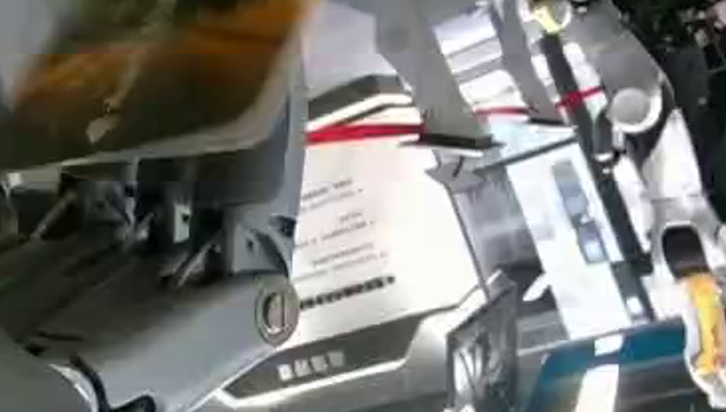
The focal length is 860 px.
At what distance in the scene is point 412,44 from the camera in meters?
3.70

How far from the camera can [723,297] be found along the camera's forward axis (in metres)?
1.88

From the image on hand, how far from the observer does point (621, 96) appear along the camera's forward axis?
1.69m

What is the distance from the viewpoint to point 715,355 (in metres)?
1.91

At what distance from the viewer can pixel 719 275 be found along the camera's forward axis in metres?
1.73
